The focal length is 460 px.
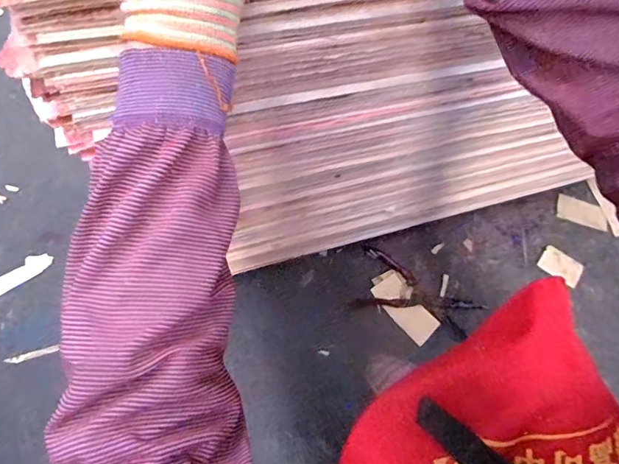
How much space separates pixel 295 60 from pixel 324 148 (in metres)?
0.159

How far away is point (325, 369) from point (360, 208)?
307 mm

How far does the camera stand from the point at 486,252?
0.966 meters

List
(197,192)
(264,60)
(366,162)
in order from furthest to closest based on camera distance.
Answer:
(366,162)
(264,60)
(197,192)

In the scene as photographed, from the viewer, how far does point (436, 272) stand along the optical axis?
943 millimetres

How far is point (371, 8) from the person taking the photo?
41.7 cm

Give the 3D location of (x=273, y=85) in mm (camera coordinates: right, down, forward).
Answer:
(-36, -146, 465)

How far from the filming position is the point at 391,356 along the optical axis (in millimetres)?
852

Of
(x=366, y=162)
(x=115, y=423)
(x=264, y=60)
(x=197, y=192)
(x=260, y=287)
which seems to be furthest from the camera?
(x=260, y=287)

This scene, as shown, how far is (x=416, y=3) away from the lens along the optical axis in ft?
1.394

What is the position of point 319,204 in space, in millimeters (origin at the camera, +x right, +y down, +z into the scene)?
(15, -42, 712)

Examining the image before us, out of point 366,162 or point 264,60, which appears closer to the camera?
point 264,60

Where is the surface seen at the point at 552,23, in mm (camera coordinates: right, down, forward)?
(147, -126, 281)

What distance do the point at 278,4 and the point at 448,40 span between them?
19.7cm

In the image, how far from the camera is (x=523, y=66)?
1.026ft

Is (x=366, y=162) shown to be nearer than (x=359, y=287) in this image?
Yes

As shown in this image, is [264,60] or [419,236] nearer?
[264,60]

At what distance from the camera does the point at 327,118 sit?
20.89 inches

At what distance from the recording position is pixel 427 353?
0.861 m

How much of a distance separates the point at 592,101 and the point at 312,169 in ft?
1.225

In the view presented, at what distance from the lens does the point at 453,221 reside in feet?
3.241

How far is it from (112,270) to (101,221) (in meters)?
0.026

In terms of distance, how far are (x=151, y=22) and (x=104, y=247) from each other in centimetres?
11.5
